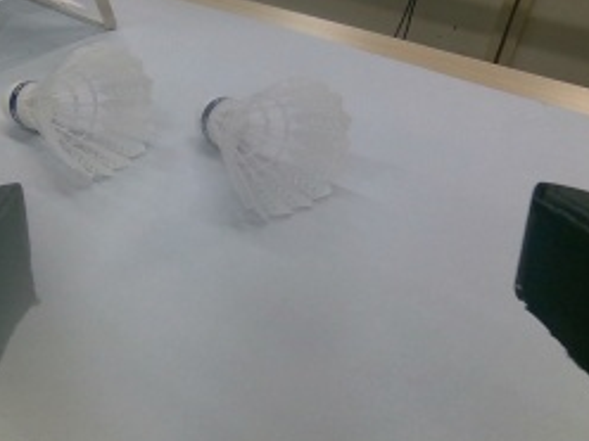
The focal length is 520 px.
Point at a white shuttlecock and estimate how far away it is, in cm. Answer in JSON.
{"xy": [295, 152], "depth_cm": 25.9}
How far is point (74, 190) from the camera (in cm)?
24.1
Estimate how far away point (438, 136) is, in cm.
29.4
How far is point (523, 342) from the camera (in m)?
0.18
